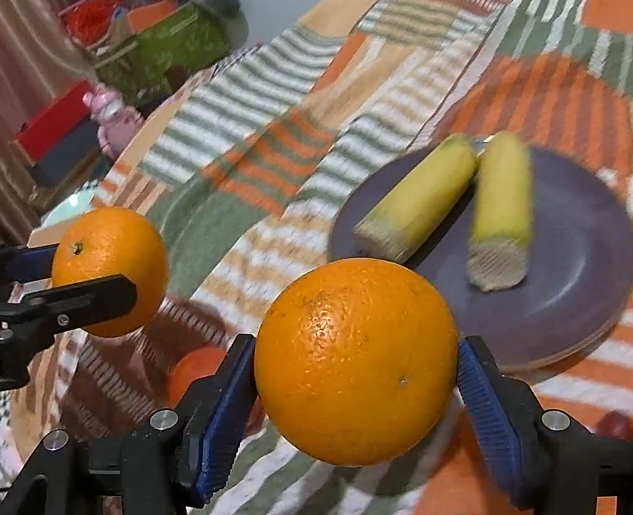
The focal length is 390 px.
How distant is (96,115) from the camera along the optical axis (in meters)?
0.84

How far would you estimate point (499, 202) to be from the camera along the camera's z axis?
199 mm

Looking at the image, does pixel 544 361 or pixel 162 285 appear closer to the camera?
pixel 544 361

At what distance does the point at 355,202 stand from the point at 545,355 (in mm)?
160

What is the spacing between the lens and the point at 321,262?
25.1cm

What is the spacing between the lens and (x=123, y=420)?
213 mm

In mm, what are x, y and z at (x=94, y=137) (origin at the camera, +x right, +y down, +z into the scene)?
(-614, -317, 909)

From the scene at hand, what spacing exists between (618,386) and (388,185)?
0.646 ft

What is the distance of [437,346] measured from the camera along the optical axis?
10.2 centimetres

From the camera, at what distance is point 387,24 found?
0.45 meters

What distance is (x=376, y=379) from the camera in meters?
0.10

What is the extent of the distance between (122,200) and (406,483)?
37.8 centimetres

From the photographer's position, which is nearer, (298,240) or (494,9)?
(298,240)

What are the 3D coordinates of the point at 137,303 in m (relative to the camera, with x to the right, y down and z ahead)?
(-0.083, 0.021, 0.166)

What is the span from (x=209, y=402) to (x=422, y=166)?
20.4 cm

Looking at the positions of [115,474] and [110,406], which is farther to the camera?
[110,406]

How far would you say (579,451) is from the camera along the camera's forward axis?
58mm

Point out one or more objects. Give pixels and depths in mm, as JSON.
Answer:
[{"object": "dark purple plate", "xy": [576, 272], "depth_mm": 182}]
